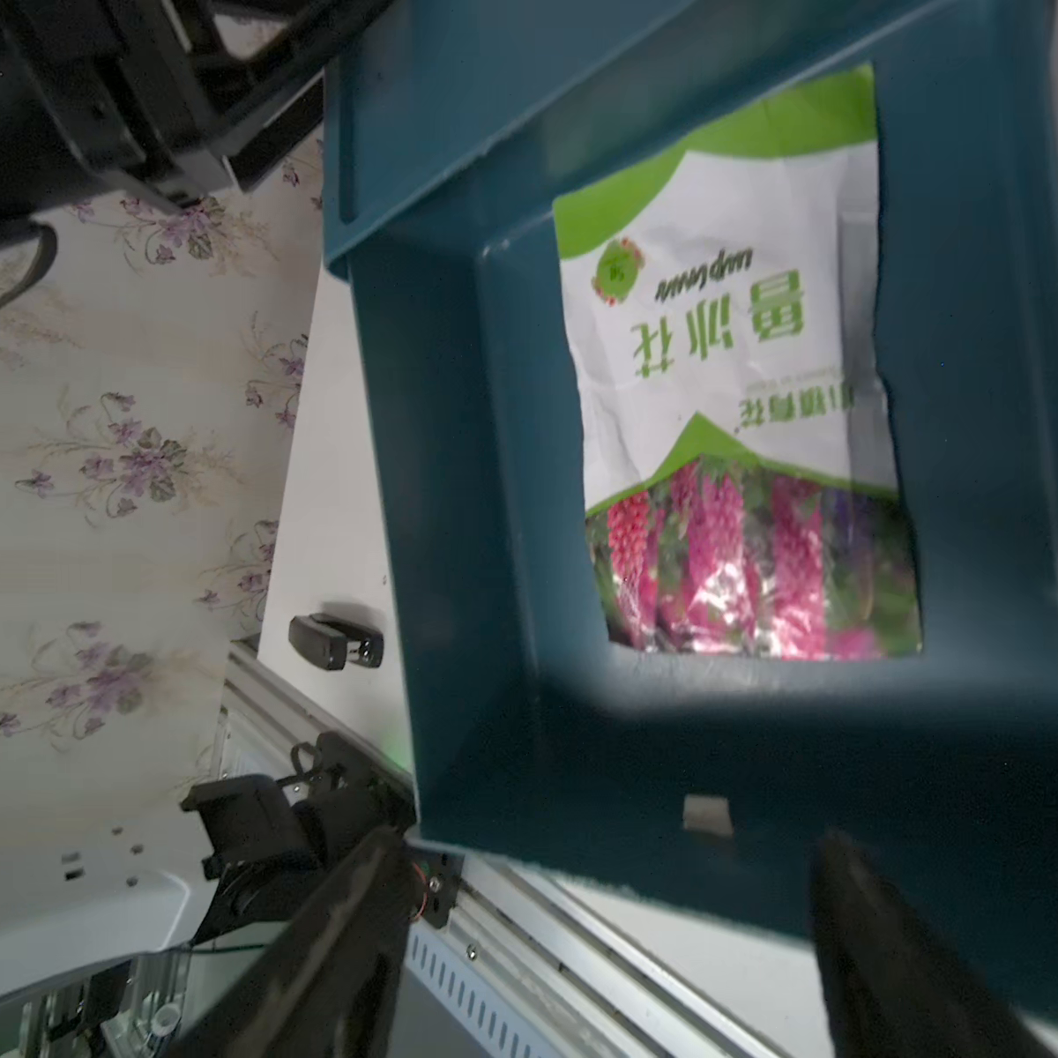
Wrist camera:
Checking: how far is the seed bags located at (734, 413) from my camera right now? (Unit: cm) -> Maybe 17.6cm.
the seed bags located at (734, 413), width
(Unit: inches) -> It measures about 3.8in.
